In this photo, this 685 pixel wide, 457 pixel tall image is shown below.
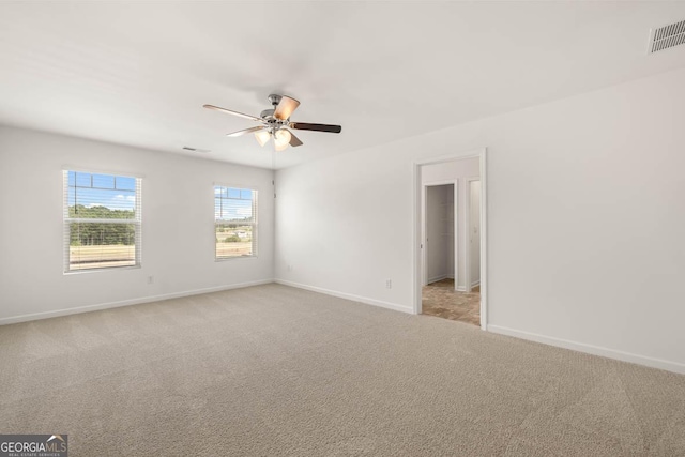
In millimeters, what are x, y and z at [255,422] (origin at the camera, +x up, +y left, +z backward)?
(-1251, 564, -1973)

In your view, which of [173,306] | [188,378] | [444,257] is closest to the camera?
[188,378]

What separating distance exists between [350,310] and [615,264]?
3.10 m

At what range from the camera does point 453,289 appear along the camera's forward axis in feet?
19.8

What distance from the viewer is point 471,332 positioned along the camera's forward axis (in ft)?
11.8

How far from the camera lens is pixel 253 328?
381 cm

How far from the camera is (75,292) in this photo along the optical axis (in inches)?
175

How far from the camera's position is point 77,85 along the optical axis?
2.79 meters

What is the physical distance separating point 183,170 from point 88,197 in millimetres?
1443

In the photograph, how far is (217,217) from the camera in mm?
6031

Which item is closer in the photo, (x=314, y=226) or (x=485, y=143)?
(x=485, y=143)

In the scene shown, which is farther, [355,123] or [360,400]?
[355,123]

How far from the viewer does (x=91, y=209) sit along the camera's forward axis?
4.65m

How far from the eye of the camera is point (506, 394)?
2.26 meters

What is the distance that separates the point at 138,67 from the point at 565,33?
10.5 ft

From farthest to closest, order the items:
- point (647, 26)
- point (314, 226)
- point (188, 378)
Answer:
point (314, 226)
point (188, 378)
point (647, 26)

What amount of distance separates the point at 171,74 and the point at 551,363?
420 centimetres

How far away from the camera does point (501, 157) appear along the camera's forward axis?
3.56 meters

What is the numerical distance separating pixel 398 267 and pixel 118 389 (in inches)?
137

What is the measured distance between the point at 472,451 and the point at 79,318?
502 cm

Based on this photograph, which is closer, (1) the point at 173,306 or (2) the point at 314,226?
(1) the point at 173,306

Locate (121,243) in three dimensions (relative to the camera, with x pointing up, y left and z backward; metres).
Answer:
(-0.24, 3.56, -4.92)

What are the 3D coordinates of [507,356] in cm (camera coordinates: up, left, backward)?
(-123, -158, -292)
